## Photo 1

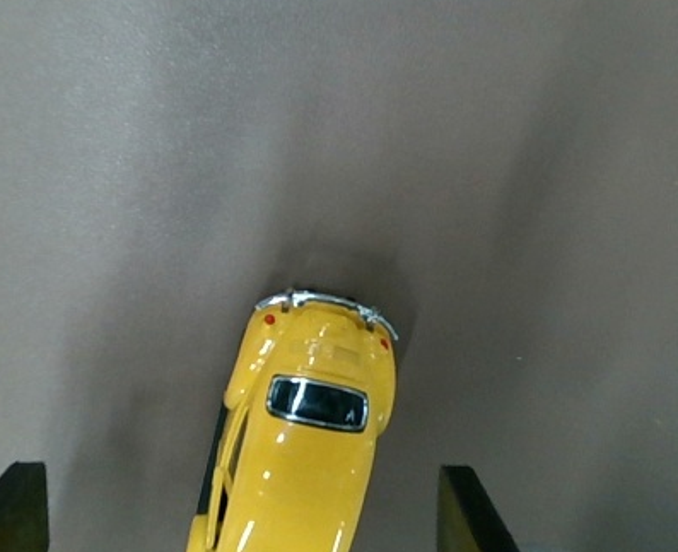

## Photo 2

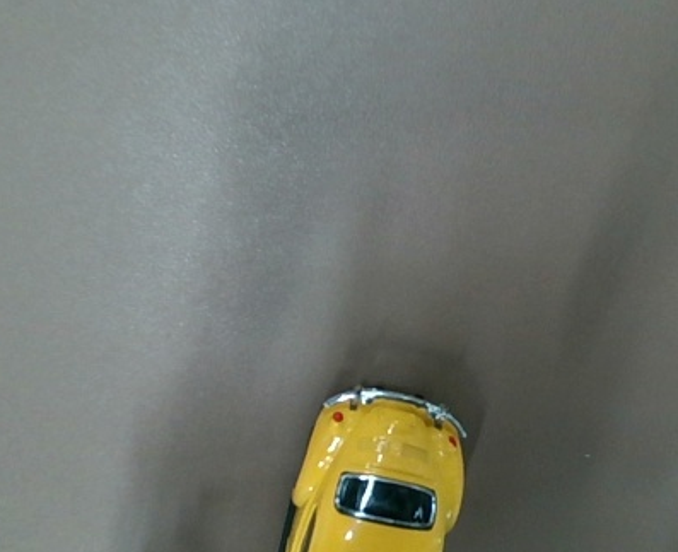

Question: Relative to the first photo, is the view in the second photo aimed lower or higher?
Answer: Higher

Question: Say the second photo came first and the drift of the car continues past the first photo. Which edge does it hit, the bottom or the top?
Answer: The top

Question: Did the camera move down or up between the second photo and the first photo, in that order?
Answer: Down

